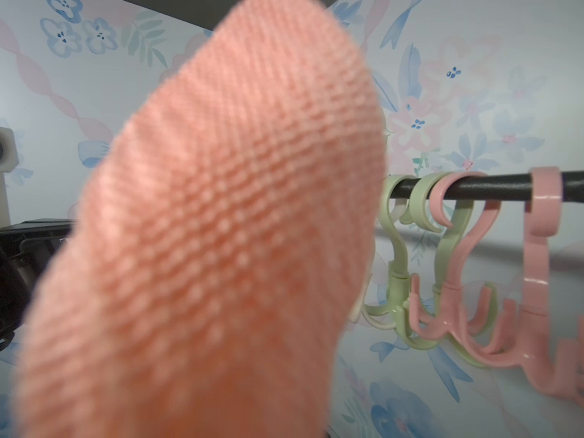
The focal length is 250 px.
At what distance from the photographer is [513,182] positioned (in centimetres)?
16.5

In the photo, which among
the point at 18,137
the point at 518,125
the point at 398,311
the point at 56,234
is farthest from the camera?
the point at 18,137

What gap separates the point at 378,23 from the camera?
478 millimetres

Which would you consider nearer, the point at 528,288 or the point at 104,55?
the point at 528,288

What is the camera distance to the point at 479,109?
38.1 cm

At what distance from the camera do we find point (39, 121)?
1.313ft

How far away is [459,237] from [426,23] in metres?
0.386

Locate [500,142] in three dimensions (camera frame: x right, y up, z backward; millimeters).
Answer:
(274, 96, -366)

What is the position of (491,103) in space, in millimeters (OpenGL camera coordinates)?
(265, 146, -370)

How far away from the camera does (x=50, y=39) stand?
1.303 ft

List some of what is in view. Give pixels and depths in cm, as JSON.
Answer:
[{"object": "hooks", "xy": [537, 246], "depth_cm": 16.6}]

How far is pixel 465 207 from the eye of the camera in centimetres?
19.0

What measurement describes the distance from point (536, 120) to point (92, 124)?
713 millimetres

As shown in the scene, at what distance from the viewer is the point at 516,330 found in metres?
0.169

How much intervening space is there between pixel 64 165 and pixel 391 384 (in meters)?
0.763

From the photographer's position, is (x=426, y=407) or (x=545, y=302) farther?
(x=426, y=407)

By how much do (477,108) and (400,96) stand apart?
11.9 centimetres

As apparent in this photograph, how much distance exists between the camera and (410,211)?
0.675 feet
